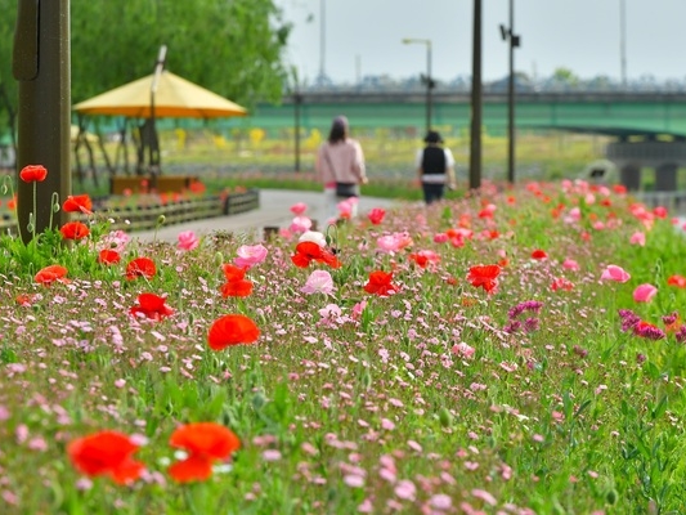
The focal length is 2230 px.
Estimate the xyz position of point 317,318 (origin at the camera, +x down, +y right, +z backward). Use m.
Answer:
(0.30, -0.12, -10.77)

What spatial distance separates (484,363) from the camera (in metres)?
10.8

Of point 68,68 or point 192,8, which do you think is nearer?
point 68,68

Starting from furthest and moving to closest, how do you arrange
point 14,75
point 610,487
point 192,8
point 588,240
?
point 192,8, point 588,240, point 14,75, point 610,487

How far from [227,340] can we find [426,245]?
10.4 meters

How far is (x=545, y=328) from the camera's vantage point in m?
12.6

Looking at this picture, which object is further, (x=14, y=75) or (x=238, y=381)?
(x=14, y=75)

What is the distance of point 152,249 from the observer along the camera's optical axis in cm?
1396

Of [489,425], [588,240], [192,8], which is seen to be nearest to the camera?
[489,425]

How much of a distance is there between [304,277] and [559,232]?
12.9m

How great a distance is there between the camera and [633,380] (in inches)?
507

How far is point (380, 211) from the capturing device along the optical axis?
14493 mm

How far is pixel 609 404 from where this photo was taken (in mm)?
11810

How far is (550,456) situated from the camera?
9.79 meters

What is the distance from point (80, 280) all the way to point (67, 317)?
5.55 ft

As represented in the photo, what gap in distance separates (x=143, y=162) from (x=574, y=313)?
176ft

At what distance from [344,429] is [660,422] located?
206 inches

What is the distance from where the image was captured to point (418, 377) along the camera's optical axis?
9934 mm

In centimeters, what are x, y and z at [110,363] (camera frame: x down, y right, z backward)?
(40, -87, -828)

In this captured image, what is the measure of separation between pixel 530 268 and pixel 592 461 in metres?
6.00

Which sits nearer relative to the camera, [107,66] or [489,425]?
[489,425]

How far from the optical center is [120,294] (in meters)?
10.8

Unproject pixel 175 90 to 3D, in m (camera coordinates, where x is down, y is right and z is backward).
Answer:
(-3.50, -3.52, -46.81)
